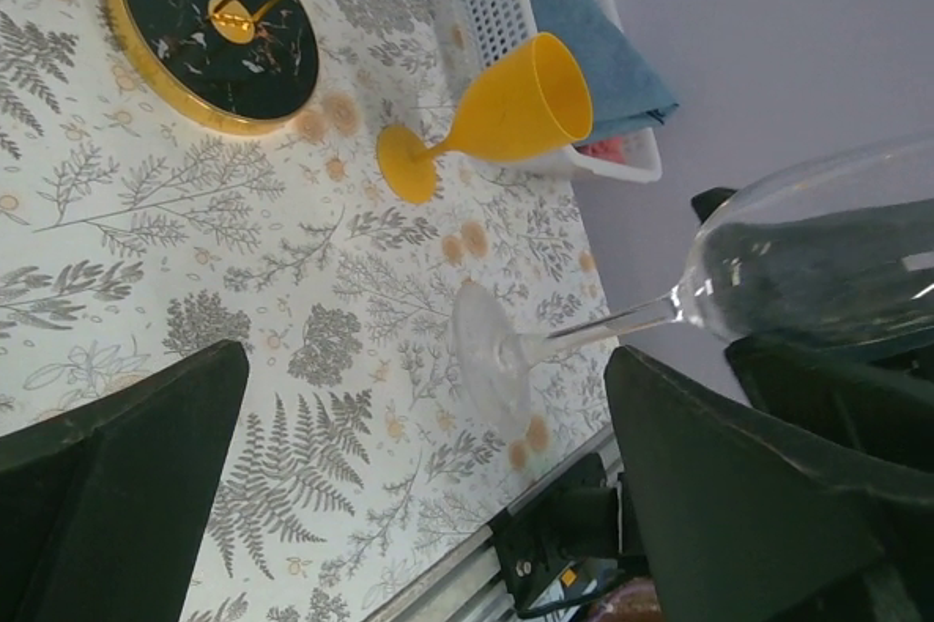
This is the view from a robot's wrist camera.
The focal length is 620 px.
> Is the yellow goblet offset to the left relative to the end effector?
No
> Tell me if the gripper is on the right or left side of the yellow disc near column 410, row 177 as shown in the photo.
Right
